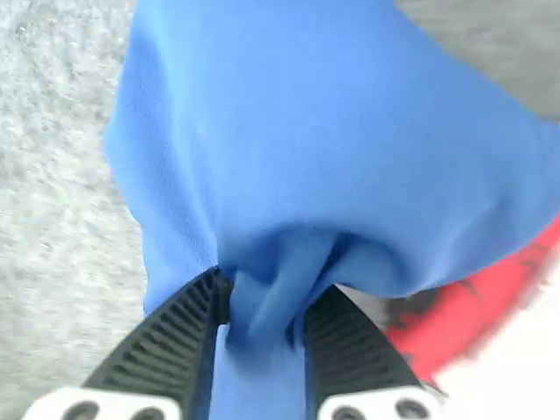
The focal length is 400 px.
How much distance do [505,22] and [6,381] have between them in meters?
0.367

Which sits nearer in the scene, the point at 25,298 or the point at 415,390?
the point at 415,390

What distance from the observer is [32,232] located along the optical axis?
0.754 feet

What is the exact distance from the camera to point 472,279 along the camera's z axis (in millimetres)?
189

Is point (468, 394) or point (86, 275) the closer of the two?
point (468, 394)

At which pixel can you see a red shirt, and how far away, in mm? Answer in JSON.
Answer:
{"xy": [474, 298], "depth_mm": 193}

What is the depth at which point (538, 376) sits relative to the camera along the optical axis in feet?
0.682

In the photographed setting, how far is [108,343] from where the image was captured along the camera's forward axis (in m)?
0.259

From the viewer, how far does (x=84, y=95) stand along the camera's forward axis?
0.200 meters

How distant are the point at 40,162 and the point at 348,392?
20.4 centimetres

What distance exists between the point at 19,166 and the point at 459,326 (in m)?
0.244

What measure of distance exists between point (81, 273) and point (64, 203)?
0.045 meters

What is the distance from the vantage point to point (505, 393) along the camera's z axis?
0.697 feet

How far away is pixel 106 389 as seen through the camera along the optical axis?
77 mm

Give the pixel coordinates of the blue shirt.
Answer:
(334,157)

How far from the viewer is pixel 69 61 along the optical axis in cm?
19.4

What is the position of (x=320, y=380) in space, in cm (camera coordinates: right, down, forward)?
(0.9, 3.6, 8.4)

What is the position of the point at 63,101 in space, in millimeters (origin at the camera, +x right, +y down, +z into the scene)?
(-108, -54, 201)

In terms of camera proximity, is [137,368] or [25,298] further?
[25,298]
